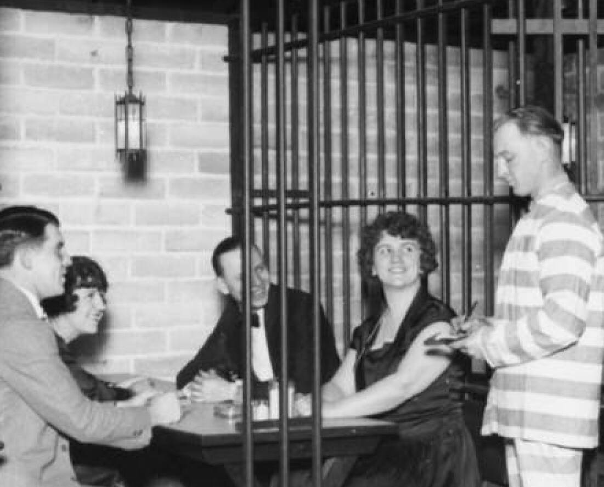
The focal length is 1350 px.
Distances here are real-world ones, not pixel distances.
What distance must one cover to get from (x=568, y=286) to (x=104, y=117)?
8.37ft

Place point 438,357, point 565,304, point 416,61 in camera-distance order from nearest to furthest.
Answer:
point 565,304, point 438,357, point 416,61

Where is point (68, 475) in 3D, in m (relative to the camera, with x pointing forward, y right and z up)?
(4.01, -0.70, -0.70)

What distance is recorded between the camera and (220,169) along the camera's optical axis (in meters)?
5.87

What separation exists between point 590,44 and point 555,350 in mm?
994

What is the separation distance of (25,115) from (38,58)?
9.6 inches

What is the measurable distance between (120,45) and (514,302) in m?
2.48

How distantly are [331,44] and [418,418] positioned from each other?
2.52m

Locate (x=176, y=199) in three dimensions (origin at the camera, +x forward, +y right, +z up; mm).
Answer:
(5757, -536, 187)

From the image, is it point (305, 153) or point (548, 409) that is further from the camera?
point (305, 153)

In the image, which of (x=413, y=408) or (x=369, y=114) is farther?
(x=369, y=114)

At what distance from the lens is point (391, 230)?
4.54m

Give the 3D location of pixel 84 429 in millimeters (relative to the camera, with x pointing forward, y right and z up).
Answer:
(3810, -619, -528)

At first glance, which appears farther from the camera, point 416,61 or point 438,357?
point 416,61

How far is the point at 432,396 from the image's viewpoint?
4.42 meters

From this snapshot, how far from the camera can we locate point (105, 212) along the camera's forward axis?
5.58m

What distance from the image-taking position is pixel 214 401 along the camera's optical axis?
178 inches

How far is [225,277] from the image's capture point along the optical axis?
17.2 ft

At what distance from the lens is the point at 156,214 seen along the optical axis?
5703 millimetres

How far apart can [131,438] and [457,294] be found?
2872 millimetres

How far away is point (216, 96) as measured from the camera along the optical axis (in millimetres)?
5865

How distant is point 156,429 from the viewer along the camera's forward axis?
4048 mm

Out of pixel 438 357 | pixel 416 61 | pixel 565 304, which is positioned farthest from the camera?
pixel 416 61
